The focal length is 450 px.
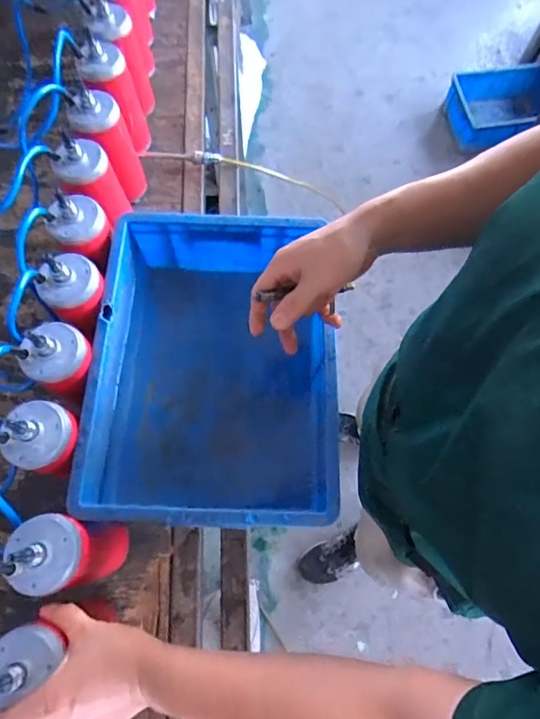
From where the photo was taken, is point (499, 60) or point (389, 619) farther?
point (499, 60)

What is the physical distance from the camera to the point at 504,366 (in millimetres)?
271

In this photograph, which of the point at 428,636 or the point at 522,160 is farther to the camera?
the point at 428,636

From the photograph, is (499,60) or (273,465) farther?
(499,60)

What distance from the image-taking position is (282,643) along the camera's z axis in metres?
1.258

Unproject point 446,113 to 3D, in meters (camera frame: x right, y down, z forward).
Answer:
(0.727, -1.016, 1.858)

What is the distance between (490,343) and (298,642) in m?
1.261

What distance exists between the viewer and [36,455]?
0.482 metres

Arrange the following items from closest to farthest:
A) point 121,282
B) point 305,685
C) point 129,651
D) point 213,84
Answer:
1. point 305,685
2. point 129,651
3. point 121,282
4. point 213,84

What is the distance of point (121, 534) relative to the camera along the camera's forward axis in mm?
571

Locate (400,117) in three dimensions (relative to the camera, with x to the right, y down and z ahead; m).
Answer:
(0.548, -1.015, 1.883)

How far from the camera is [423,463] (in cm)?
36.5

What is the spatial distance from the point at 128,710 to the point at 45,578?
0.145 meters

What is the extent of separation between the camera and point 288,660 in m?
0.376

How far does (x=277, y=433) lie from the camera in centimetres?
64.3

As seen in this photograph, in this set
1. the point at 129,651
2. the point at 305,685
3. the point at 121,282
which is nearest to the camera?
the point at 305,685

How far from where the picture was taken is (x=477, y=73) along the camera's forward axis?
186.4 cm

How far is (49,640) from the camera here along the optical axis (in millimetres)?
430

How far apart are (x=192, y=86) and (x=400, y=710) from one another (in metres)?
1.023

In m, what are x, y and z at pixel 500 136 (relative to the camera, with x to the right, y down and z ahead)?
(0.882, -0.855, 1.721)

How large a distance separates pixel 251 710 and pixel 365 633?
1.080 metres

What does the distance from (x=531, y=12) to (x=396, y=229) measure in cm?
243.8

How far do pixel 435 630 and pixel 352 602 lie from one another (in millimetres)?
230
